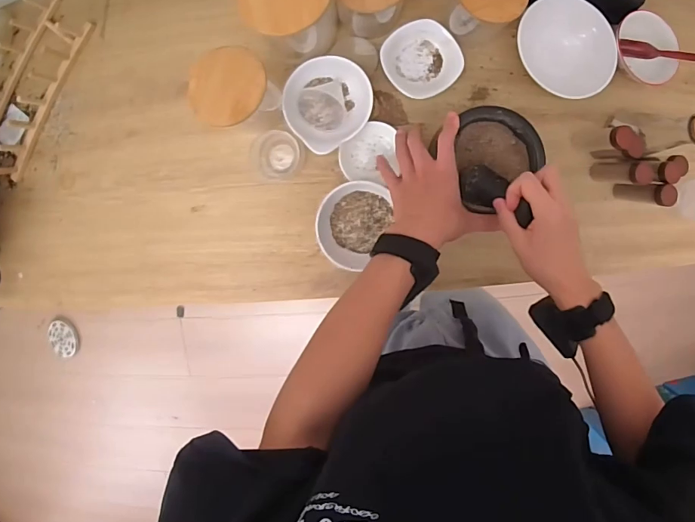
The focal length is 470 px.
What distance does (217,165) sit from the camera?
1.976 feet

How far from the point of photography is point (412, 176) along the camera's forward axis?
1.664 ft

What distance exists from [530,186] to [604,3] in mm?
314

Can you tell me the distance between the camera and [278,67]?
0.581 metres

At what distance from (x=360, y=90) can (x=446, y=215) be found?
0.708 ft

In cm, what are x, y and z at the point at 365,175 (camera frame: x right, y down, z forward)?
(2.2, -11.1, 60.0)

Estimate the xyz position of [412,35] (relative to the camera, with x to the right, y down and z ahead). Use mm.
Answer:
(76, -297, 559)

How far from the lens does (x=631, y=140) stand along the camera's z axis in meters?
0.472

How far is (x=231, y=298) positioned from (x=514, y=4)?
53.8 cm

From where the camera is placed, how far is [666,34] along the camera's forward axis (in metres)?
0.497

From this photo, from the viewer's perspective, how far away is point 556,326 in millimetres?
461

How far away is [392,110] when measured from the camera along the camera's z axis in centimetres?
59.5

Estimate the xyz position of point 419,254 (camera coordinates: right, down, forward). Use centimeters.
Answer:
(6.8, -0.6, 43.6)

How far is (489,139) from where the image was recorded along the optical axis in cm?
55.1

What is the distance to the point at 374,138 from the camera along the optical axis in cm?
60.0

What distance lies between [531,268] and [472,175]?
0.135 m
